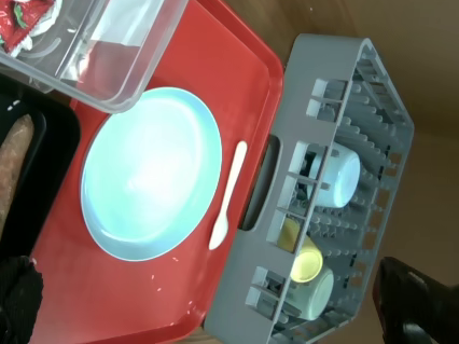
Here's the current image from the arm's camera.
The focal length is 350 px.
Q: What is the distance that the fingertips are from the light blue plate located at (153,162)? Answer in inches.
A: 11.3 in
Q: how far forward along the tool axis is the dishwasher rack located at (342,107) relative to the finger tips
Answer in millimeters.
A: 385 mm
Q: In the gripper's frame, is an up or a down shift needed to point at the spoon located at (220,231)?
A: down
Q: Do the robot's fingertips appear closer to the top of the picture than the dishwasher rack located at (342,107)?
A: no
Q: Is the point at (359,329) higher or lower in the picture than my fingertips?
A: lower
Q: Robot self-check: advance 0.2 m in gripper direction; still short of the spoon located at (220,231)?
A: yes
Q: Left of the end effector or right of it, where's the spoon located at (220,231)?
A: right
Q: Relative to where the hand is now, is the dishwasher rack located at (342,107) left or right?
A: right
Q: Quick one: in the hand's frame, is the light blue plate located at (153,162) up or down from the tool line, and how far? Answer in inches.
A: down 4.1 in
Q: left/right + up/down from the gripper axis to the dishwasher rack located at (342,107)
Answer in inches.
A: right 7.2 in; down 3.3 in
